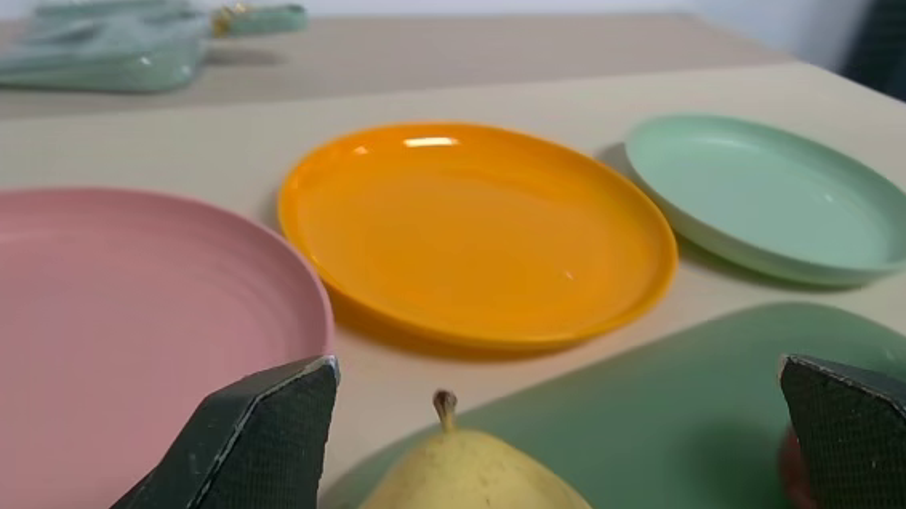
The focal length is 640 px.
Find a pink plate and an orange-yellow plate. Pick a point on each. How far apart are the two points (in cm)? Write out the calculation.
Pink plate: at (138, 303), depth ≈ 24.8 cm
Orange-yellow plate: at (479, 236), depth ≈ 33.0 cm
Offset in the image plane ≈ 13.6 cm
Depth offset = 33.0 - 24.8 = 8.2 cm
Distance = √(offset in the image plane² + depth offset²) = √(13.6² + 8.2²) = 15.9 cm
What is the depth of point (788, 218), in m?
0.402
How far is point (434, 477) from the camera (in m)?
0.126
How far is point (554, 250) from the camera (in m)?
0.330
